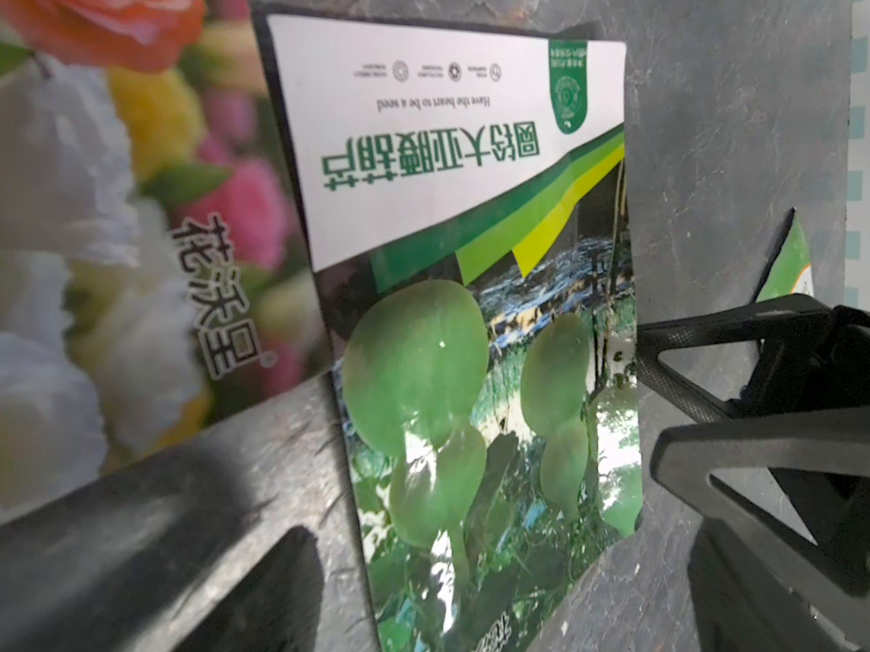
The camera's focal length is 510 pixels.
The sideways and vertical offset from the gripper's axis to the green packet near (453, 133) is 1.2 centimeters to the left and 5.9 centimeters up.
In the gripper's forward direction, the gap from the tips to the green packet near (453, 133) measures 6.9 centimeters.
